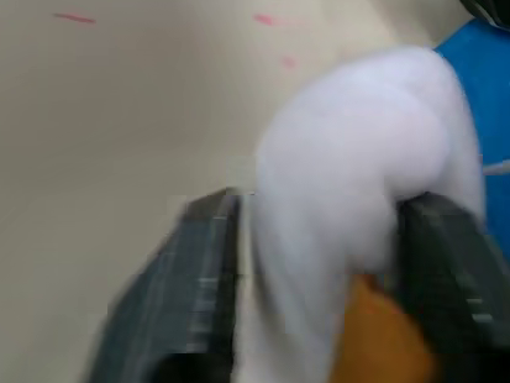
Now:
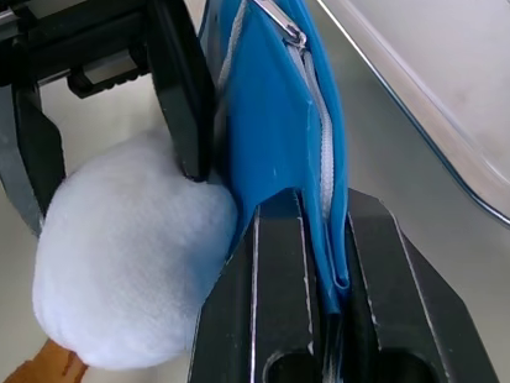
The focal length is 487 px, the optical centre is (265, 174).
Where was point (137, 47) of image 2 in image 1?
hidden
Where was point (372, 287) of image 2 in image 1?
on the gripper
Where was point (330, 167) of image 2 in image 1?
moved
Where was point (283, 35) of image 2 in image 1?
moved
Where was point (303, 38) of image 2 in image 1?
moved
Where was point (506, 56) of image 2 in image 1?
out of view
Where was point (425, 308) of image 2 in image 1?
on the gripper
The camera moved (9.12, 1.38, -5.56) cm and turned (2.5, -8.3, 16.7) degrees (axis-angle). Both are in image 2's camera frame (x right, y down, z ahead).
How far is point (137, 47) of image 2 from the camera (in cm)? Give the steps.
Match in image 1: hidden, so can't triangulate
Depth ~ 17.6 cm
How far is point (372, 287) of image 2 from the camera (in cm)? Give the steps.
Match in image 1: it moves with the camera, so can't triangulate
Depth ~ 6.4 cm
